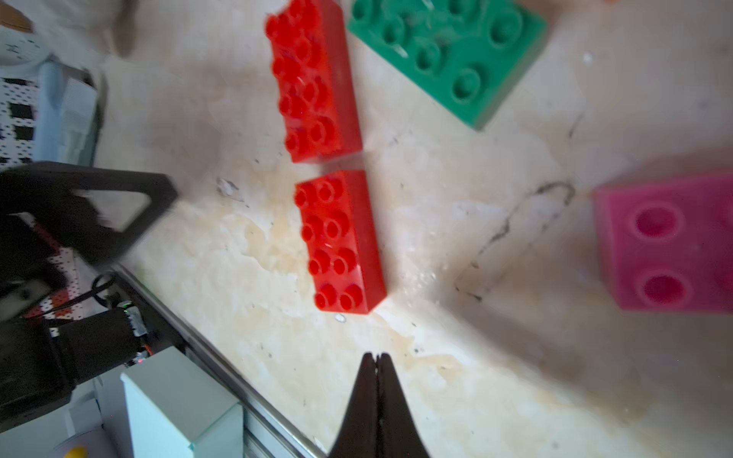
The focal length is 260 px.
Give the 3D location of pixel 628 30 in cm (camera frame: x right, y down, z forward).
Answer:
(8.1, -5.7, 8.0)

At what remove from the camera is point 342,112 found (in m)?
0.12

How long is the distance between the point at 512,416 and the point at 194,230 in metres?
0.27

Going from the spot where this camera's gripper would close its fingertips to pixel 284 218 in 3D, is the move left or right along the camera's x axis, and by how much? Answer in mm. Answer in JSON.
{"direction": "left", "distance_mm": 57}

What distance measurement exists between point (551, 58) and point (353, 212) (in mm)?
92

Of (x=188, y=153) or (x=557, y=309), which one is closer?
(x=557, y=309)

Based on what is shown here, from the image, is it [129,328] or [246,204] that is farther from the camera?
[129,328]

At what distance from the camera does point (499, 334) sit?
0.11 m

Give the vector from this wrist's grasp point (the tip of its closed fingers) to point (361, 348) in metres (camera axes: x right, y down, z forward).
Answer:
(-0.005, 0.019, 0.060)

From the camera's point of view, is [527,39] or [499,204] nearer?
[527,39]

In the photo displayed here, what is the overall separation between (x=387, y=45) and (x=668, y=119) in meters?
0.09

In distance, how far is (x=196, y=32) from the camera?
0.623ft

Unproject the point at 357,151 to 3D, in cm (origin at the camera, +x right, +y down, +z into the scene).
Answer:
(-0.6, -3.6, 13.5)

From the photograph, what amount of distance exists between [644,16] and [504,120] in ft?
0.14

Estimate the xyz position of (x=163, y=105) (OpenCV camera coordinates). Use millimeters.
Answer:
(-185, -101, 231)

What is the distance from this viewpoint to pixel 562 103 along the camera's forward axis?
9.1 cm

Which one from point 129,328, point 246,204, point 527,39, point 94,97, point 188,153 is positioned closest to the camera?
point 527,39

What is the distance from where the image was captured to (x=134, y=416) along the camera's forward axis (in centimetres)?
23.4

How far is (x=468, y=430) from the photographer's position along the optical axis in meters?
0.13

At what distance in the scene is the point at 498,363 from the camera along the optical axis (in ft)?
0.38

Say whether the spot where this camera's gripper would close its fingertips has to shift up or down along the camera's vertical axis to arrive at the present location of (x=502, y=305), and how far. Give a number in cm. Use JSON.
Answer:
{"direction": "up", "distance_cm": 1.9}

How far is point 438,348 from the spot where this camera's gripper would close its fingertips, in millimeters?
49

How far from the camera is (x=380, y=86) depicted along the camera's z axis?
0.12 meters

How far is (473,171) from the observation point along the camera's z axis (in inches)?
4.28

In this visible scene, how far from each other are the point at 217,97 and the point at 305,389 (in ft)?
0.69

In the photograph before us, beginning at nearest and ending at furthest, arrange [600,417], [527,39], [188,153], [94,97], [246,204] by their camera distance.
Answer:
[527,39] < [600,417] < [246,204] < [188,153] < [94,97]
